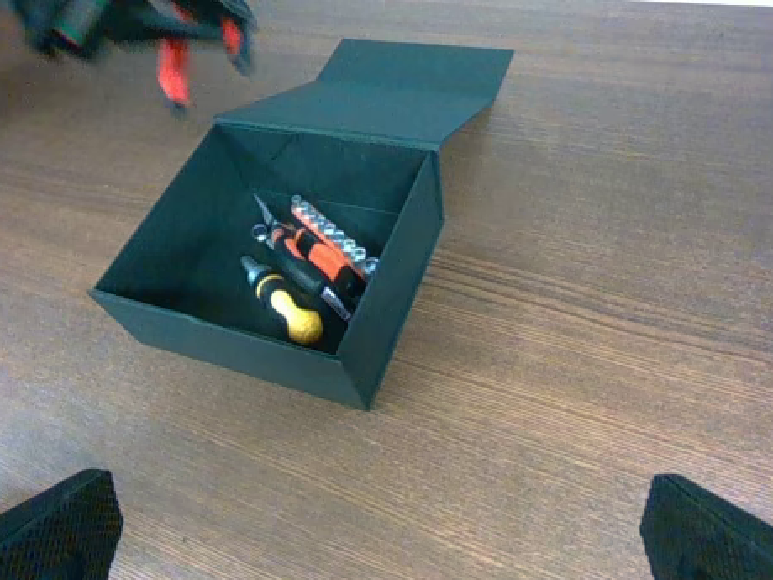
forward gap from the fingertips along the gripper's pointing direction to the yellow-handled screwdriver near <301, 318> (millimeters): 285
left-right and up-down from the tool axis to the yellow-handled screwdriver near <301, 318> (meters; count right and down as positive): (-0.06, 0.11)
